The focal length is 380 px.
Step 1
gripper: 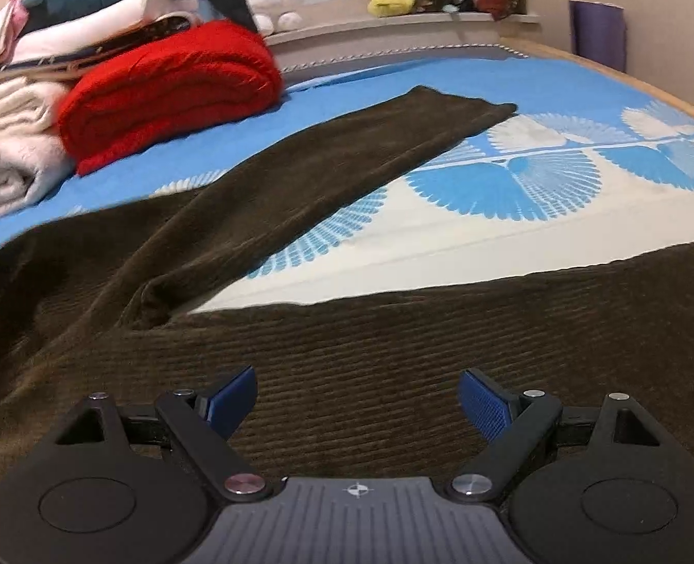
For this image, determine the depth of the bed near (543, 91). 68.4 cm
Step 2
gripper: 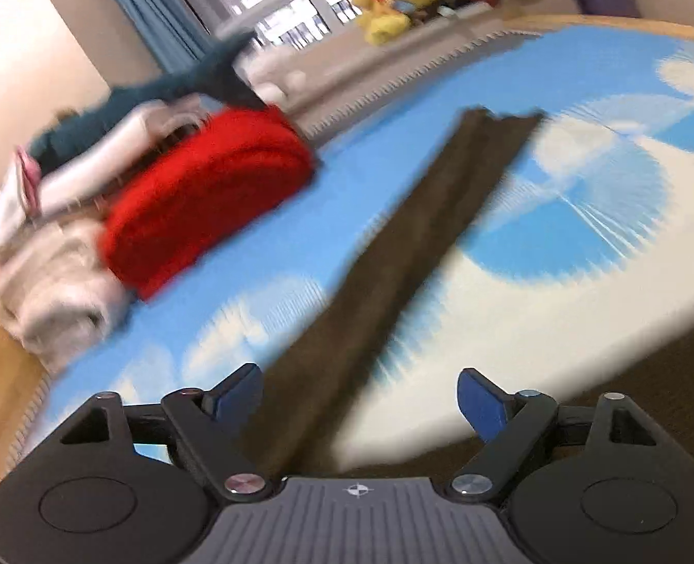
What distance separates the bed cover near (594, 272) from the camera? 28.6 cm
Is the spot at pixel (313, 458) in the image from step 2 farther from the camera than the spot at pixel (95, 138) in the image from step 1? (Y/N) N
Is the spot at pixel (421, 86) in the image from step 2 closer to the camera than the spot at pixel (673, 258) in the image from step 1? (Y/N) N
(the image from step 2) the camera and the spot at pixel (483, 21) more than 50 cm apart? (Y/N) Y
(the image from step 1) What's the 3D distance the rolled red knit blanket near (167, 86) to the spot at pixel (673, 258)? 91.9 cm
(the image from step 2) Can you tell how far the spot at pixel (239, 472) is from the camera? 6.1 cm
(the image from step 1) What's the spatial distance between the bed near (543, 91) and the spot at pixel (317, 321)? 75.1 cm
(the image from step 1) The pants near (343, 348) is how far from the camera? 26.3 cm
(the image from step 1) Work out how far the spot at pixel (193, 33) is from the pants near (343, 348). 86.3 cm
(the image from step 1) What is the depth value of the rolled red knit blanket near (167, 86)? 70.4 cm
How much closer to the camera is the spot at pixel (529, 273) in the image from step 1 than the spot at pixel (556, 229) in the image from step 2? 4.6 cm
